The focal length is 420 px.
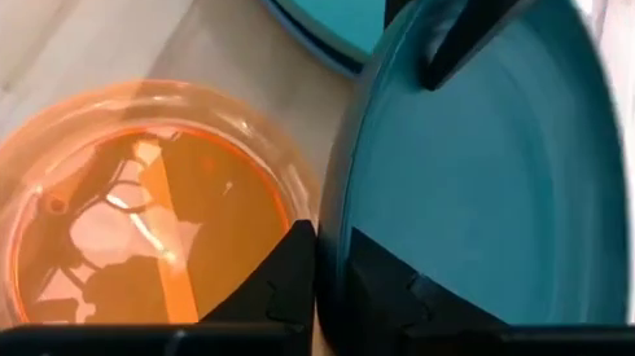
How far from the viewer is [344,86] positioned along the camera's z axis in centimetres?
24.9

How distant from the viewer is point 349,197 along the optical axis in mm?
87

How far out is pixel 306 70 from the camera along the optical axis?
242mm

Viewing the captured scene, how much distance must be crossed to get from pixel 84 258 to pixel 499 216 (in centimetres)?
16.8

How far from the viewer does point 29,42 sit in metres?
0.18

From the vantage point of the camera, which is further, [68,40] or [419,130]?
[68,40]

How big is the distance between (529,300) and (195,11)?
0.21 meters

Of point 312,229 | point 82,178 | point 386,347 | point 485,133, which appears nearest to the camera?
point 386,347

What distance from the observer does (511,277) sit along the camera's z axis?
0.516 feet

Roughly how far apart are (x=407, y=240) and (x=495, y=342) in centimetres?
8.4

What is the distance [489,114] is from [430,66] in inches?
1.53

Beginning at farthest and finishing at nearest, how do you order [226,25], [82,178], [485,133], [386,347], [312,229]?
[226,25], [82,178], [485,133], [312,229], [386,347]

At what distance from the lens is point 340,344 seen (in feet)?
0.27

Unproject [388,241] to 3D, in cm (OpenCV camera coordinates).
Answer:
(1.9, 1.8, 11.9)

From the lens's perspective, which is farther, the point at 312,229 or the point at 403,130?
the point at 403,130

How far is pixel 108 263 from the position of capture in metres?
0.18

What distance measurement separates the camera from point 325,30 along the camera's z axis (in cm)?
21.7

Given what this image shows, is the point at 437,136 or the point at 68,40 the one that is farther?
the point at 68,40

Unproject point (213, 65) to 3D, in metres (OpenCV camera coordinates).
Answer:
(-0.056, -0.060, 0.219)

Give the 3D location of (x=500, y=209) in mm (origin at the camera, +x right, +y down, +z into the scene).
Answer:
(66, 11, 156)

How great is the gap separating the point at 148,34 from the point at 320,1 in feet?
0.31

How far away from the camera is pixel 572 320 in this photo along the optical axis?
176 mm

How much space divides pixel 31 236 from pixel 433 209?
160 mm
